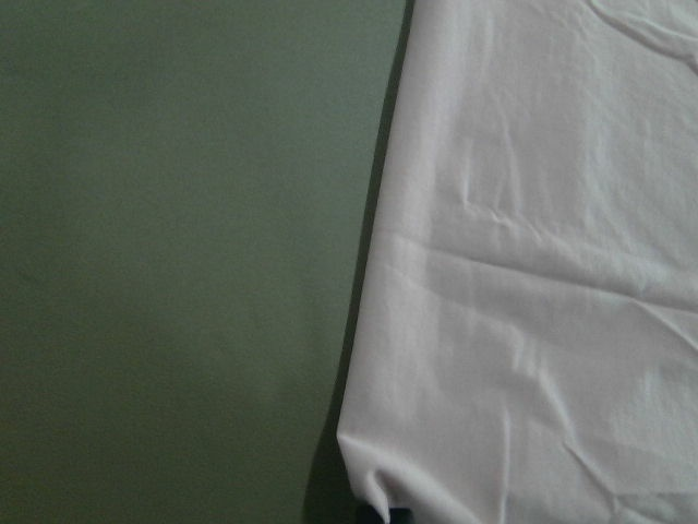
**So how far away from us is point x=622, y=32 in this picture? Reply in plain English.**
The camera is separated from point x=622, y=32 by 22.3 centimetres.

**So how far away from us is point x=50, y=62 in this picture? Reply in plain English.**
The camera is separated from point x=50, y=62 by 16.4 centimetres.

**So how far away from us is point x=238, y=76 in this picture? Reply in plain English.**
The camera is separated from point x=238, y=76 by 17.9 centimetres.

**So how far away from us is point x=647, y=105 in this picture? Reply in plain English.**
The camera is separated from point x=647, y=105 by 22.0 centimetres.

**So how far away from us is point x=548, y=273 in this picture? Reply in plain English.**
The camera is separated from point x=548, y=273 by 19.4 centimetres.

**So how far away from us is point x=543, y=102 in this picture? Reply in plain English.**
The camera is separated from point x=543, y=102 by 20.7 centimetres.

